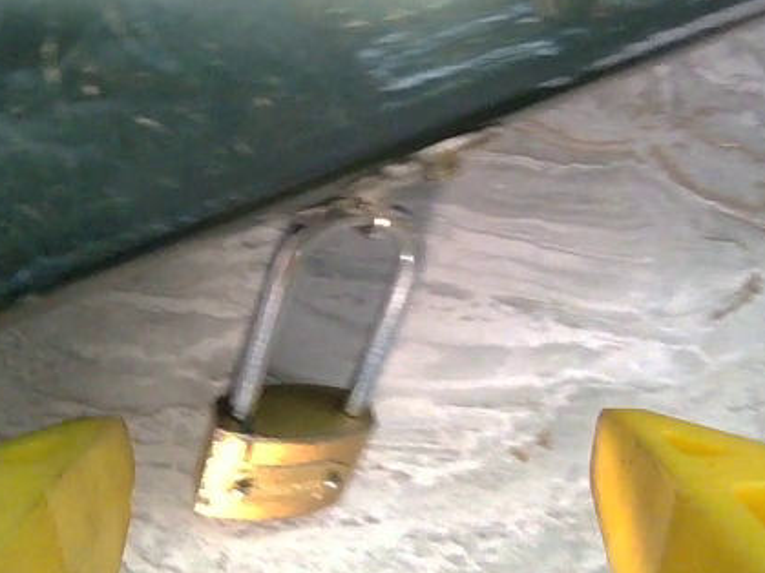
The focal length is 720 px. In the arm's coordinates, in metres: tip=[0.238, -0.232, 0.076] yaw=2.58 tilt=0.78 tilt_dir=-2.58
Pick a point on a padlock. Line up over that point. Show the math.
Padlock: pixel (282, 453)
Going straight down, the gripper lands at: (279, 430)
Error right in the picture ≈ 0.001 m
Error up in the picture ≈ -0.004 m
Picture right, in the arm's axes = (cos(yaw), sin(yaw)) = (cos(2.58), sin(2.58)) = (-0.846, 0.533)
Picture up, in the arm's axes = (-sin(yaw), cos(yaw)) = (-0.533, -0.846)
Move = error right × picture right + error up × picture up = 0.001 × (-0.846, 0.533) + (-0.004) × (-0.533, -0.846) = (0.001, 0.004) m
Goal = tip + move = (0.238, -0.232) + (0.001, 0.004) = (0.239, -0.228) m
Length of the move = √(0.001² + 0.004²) = 0.004 m
Lined up before moving (within 0.02 m)? 0.004 < 0.02, so yes
